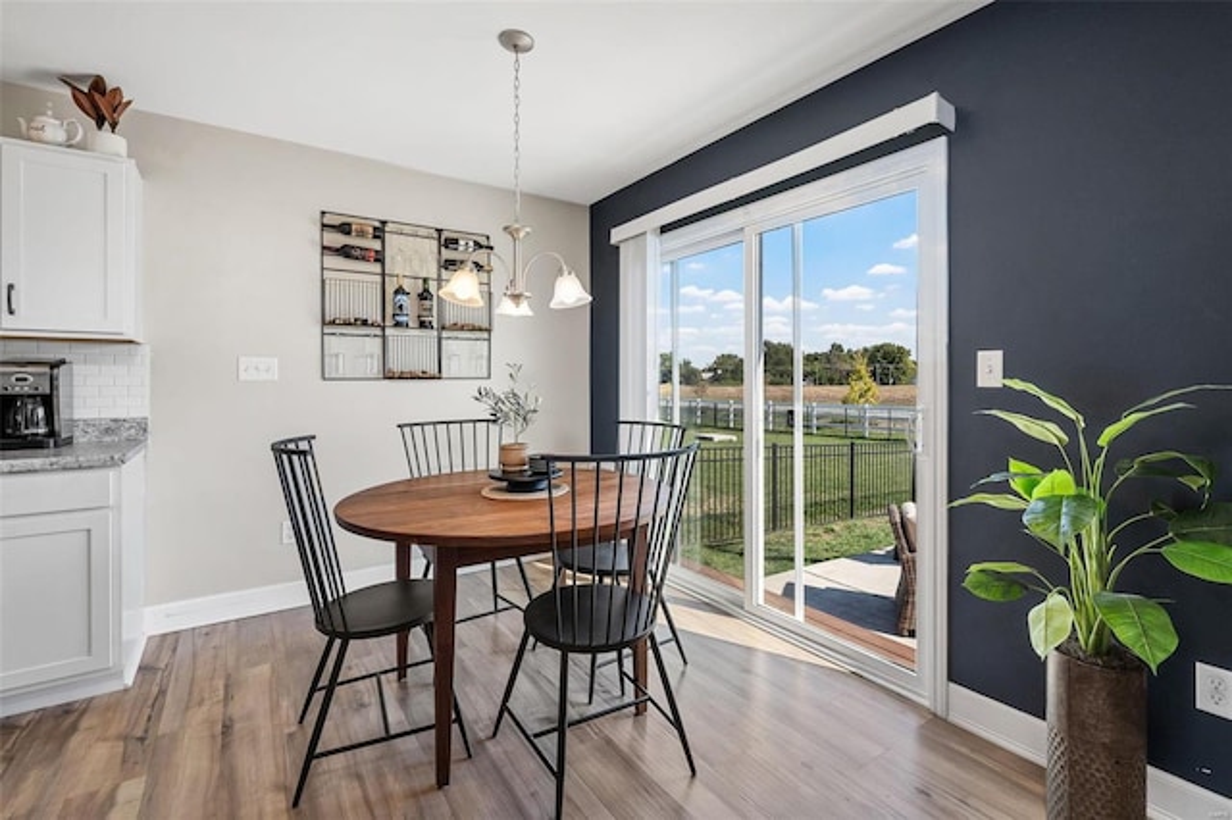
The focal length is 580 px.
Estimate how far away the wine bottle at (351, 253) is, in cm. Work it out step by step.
Opposite edges: (322, 248), (380, 256)
Physical size: about 33.8 cm
Size in pixels = sqrt((380 - 322)^2 + (256 - 248)^2) = 59 px
Depth = focal length * physical size / size in pixels = 580 * 33.8 / 59 = 332.3 cm
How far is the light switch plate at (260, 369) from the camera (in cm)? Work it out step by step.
Opposite edges: (237, 369), (278, 369)
Physical size: about 22.0 cm
Size in pixels = 278 - 237 = 41 px
Depth = focal length * physical size / size in pixels = 580 * 22.0 / 41 = 311.2 cm
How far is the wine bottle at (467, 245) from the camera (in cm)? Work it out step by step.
Opposite edges: (440, 245), (493, 246)
Physical size: about 33.7 cm
Size in pixels = sqrt((493 - 440)^2 + (246 - 245)^2) = 53 px
Depth = focal length * physical size / size in pixels = 580 * 33.7 / 53 = 368.8 cm
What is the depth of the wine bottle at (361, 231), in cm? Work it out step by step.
Opposite edges: (334, 225), (382, 233)
Physical size: about 27.9 cm
Size in pixels = sqrt((382 - 334)^2 + (233 - 225)^2) = 49 px
Depth = focal length * physical size / size in pixels = 580 * 27.9 / 49 = 330.2 cm
